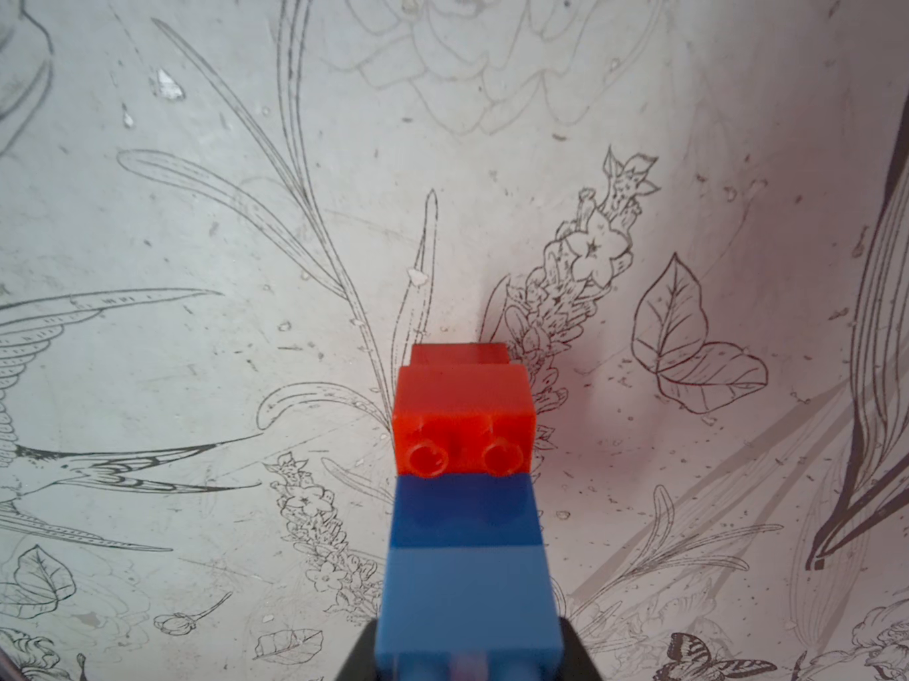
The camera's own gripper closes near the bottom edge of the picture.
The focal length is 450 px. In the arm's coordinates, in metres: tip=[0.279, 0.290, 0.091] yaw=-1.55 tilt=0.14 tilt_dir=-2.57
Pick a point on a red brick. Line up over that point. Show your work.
Red brick: at (464, 414)
Going straight down, the gripper lands at: (468, 646)
Offset right in the picture: about 0.001 m
Offset up in the picture: about 0.036 m
Picture right, in the arm's axes = (cos(yaw), sin(yaw)) = (cos(-1.55), sin(-1.55)) = (0.021, -1.000)
Picture up, in the arm's axes = (-sin(yaw), cos(yaw)) = (1.000, 0.021)
Move = offset right * picture right + offset up * picture up = 0.001 * (0.021, -1.000) + 0.036 * (1.000, 0.021) = (0.036, 0.000) m
Goal = tip + move = (0.279, 0.290) + (0.036, 0.000) = (0.315, 0.290) m
Length of the move = sqrt(0.036^2 + 0.000^2) = 0.036 m
Already lined up (within 0.02 m)? 0.036 >= 0.02, so no
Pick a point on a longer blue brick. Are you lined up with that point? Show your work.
Longer blue brick: at (467, 594)
Going straight down, the gripper lands at: (468, 646)
Offset right in the picture: about -0.001 m
Offset up in the picture: about 0.018 m
Picture right, in the arm's axes = (cos(yaw), sin(yaw)) = (cos(-1.55), sin(-1.55)) = (0.021, -1.000)
Picture up, in the arm's axes = (-sin(yaw), cos(yaw)) = (1.000, 0.021)
Move = offset right * picture right + offset up * picture up = -0.001 * (0.021, -1.000) + 0.018 * (1.000, 0.021) = (0.018, 0.001) m
Goal = tip + move = (0.279, 0.290) + (0.018, 0.001) = (0.297, 0.291) m
Length of the move = sqrt(0.018^2 + 0.001^2) = 0.018 m
Lined up (within 0.02 m)? 0.018 < 0.02, so yes
